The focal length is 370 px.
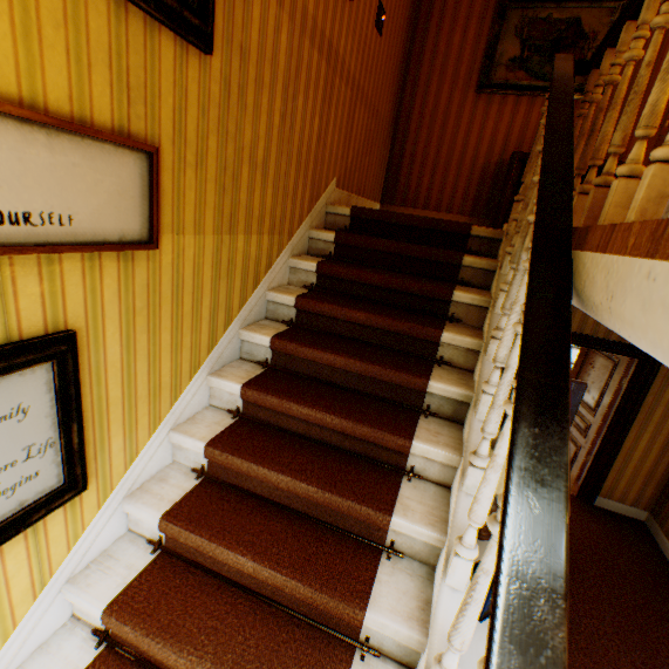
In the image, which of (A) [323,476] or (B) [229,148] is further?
(B) [229,148]

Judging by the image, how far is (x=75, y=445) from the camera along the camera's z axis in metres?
1.52

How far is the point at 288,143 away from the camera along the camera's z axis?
269 centimetres

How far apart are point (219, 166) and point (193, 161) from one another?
209mm

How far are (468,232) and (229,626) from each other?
313 cm

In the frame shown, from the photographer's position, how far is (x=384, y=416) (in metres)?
2.20

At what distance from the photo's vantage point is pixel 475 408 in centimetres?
209

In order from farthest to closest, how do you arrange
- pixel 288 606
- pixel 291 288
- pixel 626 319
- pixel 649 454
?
1. pixel 649 454
2. pixel 291 288
3. pixel 288 606
4. pixel 626 319

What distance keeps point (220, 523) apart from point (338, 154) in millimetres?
3227

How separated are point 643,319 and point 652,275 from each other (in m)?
0.09

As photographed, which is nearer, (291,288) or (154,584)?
(154,584)

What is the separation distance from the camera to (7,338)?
123cm

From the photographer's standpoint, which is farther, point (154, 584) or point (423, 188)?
point (423, 188)

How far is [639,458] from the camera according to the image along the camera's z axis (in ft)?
17.1

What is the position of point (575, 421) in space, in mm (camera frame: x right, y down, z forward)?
(3811, 1387, 5966)

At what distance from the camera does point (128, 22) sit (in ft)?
4.58

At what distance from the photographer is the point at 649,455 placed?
516 cm

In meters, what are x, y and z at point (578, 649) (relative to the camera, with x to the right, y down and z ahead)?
(2.26, 2.93, 3.41)

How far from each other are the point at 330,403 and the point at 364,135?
326 cm

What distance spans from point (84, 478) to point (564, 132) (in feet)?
9.62

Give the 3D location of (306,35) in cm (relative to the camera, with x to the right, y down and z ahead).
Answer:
(-19, -198, 258)

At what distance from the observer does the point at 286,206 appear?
2873 mm

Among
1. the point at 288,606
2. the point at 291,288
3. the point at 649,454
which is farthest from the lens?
the point at 649,454
